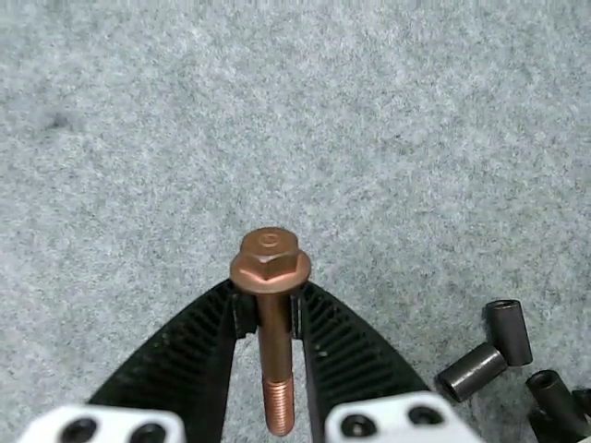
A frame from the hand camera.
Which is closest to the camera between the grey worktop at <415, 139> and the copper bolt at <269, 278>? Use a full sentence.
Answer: Between the grey worktop at <415, 139> and the copper bolt at <269, 278>, the lens is nearest to the copper bolt.
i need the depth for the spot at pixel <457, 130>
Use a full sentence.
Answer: Judging by eye, the spot at pixel <457, 130> is 246 mm from the camera.
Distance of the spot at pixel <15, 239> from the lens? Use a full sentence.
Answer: The camera sees the spot at pixel <15, 239> at a depth of 223 mm.
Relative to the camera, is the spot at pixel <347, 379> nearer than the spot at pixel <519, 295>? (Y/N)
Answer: Y
